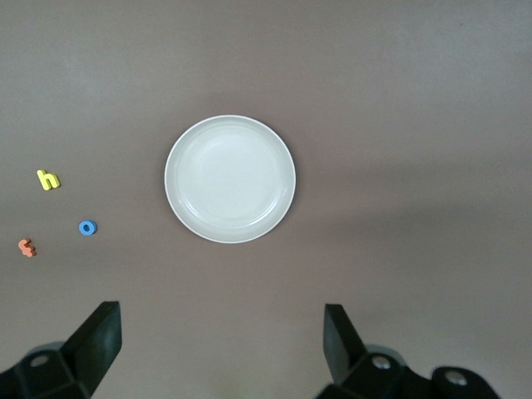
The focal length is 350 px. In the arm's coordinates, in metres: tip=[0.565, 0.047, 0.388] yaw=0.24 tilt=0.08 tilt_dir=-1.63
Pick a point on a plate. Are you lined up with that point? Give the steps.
Plate: pixel (231, 170)
Where the gripper would land: (244, 177)
Gap right in the picture ~ -0.020 m
Gap up in the picture ~ 0.012 m
Picture right, in the arm's axes = (cos(yaw), sin(yaw)) = (cos(0.24), sin(0.24)) = (0.971, 0.238)
Picture up, in the arm's axes = (-sin(yaw), cos(yaw)) = (-0.238, 0.971)
Move = gap right * picture right + gap up * picture up = -0.020 * (0.971, 0.238) + 0.012 * (-0.238, 0.971) = (-0.022, 0.007) m
Target = tip + move = (0.565, 0.047) + (-0.022, 0.007) = (0.543, 0.054) m
Length of the move = sqrt((-0.022)**2 + 0.007**2) = 0.023 m
Lined up (within 0.02 m)? 0.023 >= 0.02, so no
